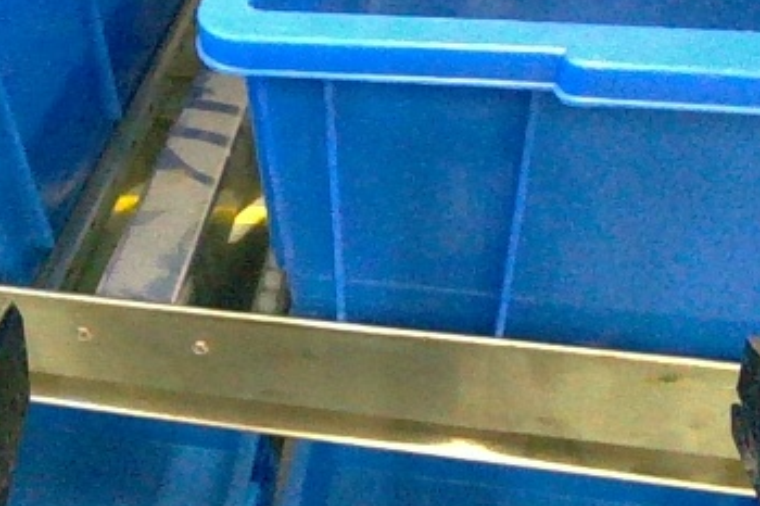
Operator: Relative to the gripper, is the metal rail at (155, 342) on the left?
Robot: Yes
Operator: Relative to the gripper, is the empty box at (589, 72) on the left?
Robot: No
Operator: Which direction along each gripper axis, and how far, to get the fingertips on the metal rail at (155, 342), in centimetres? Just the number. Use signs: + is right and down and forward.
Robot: -7.5, 18.7, 20.9
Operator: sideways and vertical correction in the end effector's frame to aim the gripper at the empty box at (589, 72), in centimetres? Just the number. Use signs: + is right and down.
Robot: 7.3, 3.3
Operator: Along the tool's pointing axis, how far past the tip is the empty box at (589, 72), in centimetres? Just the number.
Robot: 15.2
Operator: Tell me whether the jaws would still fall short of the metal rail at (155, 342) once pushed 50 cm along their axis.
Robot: No
